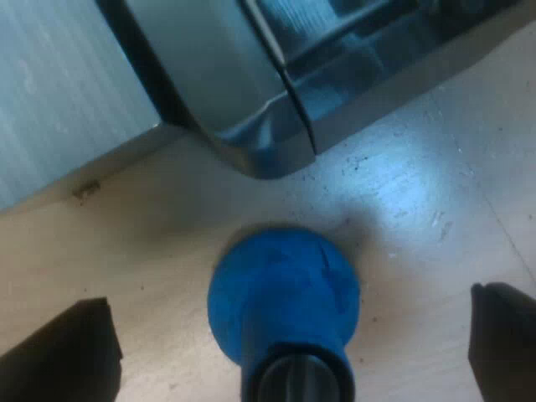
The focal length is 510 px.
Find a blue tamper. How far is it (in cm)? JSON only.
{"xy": [283, 292], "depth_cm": 14.0}
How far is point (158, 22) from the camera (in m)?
0.112
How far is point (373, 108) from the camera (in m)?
0.135
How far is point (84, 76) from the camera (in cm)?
11.4
